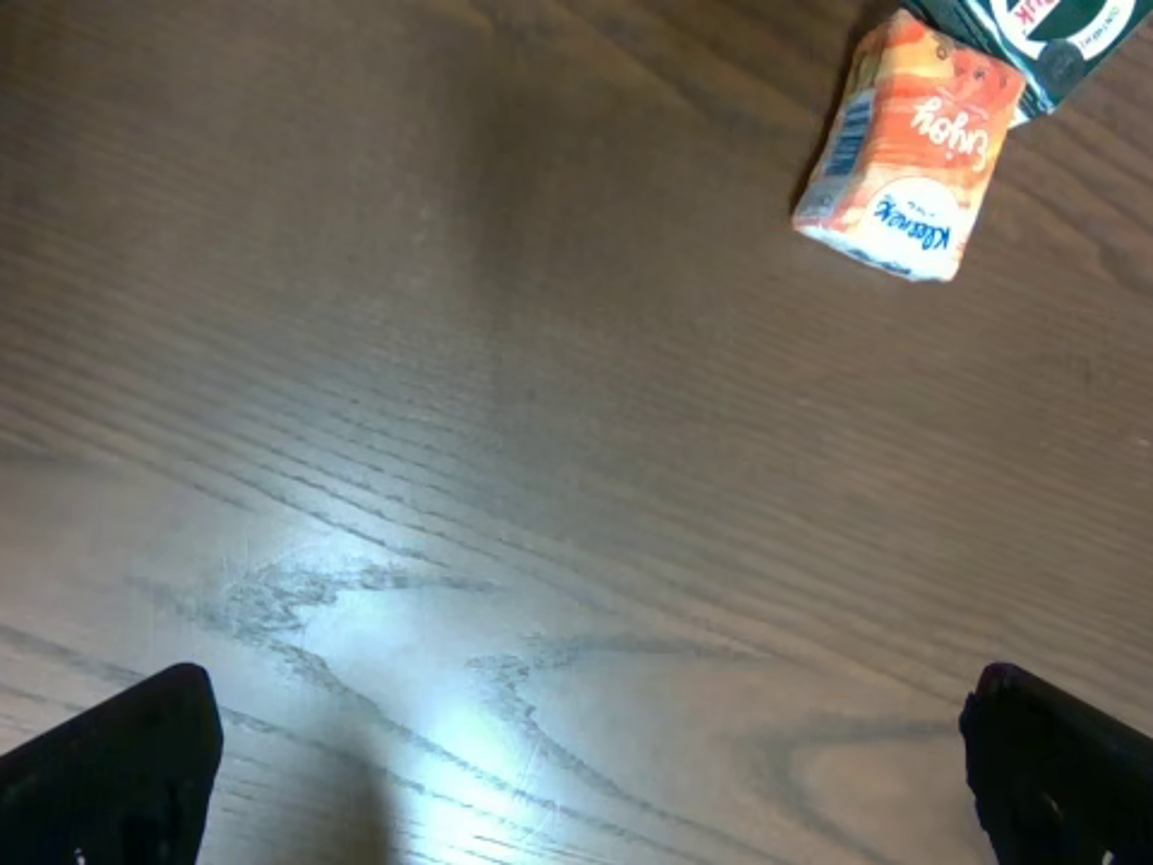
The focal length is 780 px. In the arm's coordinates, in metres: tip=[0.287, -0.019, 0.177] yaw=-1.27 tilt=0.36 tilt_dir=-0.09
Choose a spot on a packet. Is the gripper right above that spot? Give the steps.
Packet: at (1055, 37)
Where the gripper would land: (505, 466)
Error right in the picture ≈ 0.178 m
Error up in the picture ≈ 0.146 m
Picture right, in the arm's axes = (cos(yaw), sin(yaw)) = (cos(-1.27), sin(-1.27)) = (0.296, -0.955)
Picture up, in the arm's axes = (-sin(yaw), cos(yaw)) = (0.955, 0.296)
Move = error right × picture right + error up × picture up = 0.178 × (0.296, -0.955) + 0.146 × (0.955, 0.296) = (0.192, -0.127) m
Goal = tip + move = (0.287, -0.019) + (0.192, -0.127) = (0.479, -0.146) m
Distance to move = √(0.192² + (-0.127)²) = 0.230 m
Lined up (within 0.02 m)? 0.230 ≥ 0.02, so no
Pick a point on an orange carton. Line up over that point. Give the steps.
Orange carton: at (892, 203)
Where the gripper would land: (505, 466)
Error right in the picture ≈ 0.122 m
Error up in the picture ≈ 0.091 m
Picture right, in the arm's axes = (cos(yaw), sin(yaw)) = (cos(-1.27), sin(-1.27)) = (0.296, -0.955)
Picture up, in the arm's axes = (-sin(yaw), cos(yaw)) = (0.955, 0.296)
Move = error right × picture right + error up × picture up = 0.122 × (0.296, -0.955) + 0.091 × (0.955, 0.296) = (0.123, -0.090) m
Goal = tip + move = (0.287, -0.019) + (0.123, -0.090) = (0.410, -0.109) m
Distance to move = √(0.123² + (-0.090)²) = 0.152 m
Lined up before moving (within 0.02 m)? 0.152 ≥ 0.02, so no
